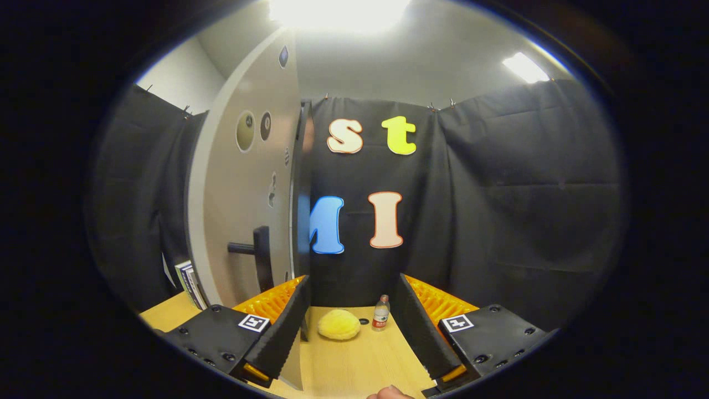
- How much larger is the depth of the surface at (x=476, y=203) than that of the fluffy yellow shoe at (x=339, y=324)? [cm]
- 17.3cm
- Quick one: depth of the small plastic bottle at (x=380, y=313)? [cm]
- 56.9cm
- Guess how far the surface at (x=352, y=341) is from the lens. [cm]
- 50.7cm
